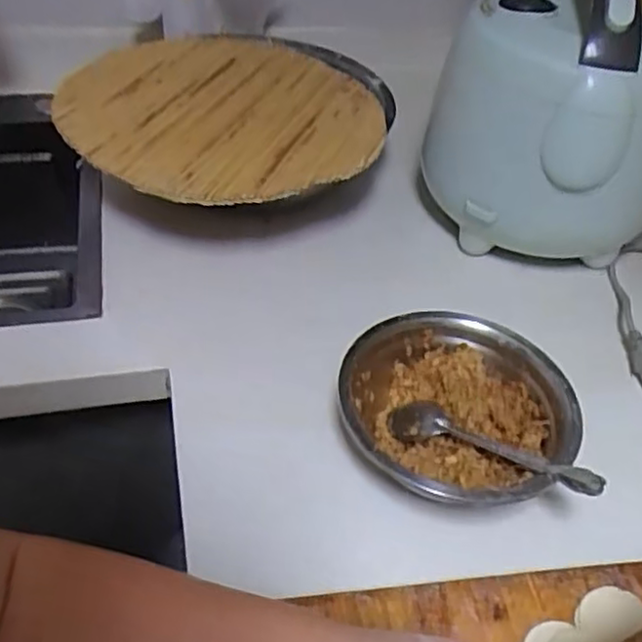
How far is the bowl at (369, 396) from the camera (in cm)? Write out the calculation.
Opposite edges: (338, 408), (580, 408)
Real size across the view ≈ 18.2 cm
Apparent size = 580 - 338 = 242 px
Focal length ≈ 680 px
Depth = focal length × real size / apparent size = 680 × 18.2 / 242 = 51.1 cm
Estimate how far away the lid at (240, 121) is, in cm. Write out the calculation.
Opposite edges: (57, 129), (384, 110)
Real size across the view ≈ 33.8 cm
Apparent size = √((384 - 57)² + (129 - 110)²) = 328 px
Depth = focal length × real size / apparent size = 680 × 33.8 / 328 = 70.1 cm
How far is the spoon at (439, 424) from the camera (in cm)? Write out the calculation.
Opposite edges: (389, 414), (602, 477)
Real size across the view ≈ 15.9 cm
Apparent size = √((602 - 389)² + (477 - 414)²) = 222 px
Depth = focal length × real size / apparent size = 680 × 15.9 / 222 = 48.7 cm
